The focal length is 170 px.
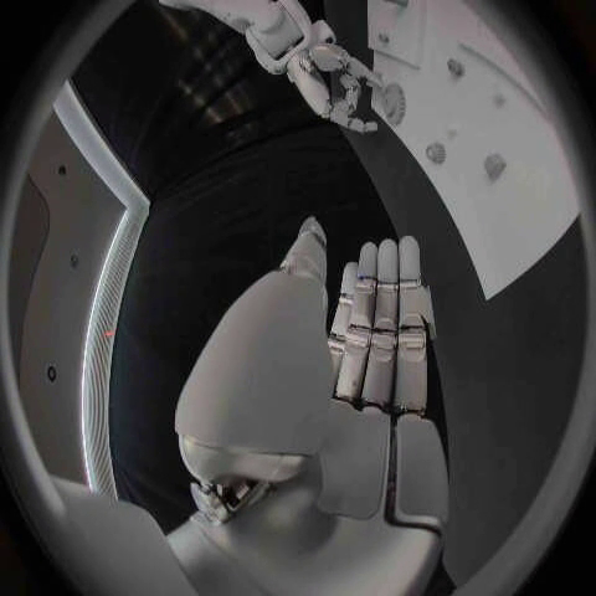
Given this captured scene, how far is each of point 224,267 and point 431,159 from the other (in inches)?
33.92

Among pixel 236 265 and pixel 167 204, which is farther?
pixel 167 204

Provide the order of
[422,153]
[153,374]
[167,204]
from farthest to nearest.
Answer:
[167,204], [153,374], [422,153]

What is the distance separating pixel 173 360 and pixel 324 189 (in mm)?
1092

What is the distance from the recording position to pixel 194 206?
1086 mm

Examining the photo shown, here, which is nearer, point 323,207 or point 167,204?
point 323,207

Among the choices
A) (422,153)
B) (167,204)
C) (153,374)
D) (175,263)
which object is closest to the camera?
(422,153)

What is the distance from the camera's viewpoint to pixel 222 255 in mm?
837

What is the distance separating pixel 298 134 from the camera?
3.997 ft

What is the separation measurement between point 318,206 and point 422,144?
701 mm

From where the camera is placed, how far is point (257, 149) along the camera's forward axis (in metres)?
1.23

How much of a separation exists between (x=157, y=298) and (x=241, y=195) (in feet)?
2.51

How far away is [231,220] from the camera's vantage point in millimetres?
930

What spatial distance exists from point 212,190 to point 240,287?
841 mm

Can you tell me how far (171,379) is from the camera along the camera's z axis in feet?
2.11

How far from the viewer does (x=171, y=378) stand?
25.37 inches

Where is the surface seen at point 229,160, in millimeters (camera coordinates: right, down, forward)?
(-647, -998, 1257)

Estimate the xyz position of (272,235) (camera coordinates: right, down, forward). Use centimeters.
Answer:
(-14.2, -25.6, 82.7)

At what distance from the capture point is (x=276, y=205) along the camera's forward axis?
90.9cm

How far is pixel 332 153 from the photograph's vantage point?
1.02m

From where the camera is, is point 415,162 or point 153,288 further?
point 153,288

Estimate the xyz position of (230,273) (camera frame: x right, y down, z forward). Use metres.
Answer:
(-0.344, -0.097, 0.784)

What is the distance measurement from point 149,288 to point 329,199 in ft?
4.08
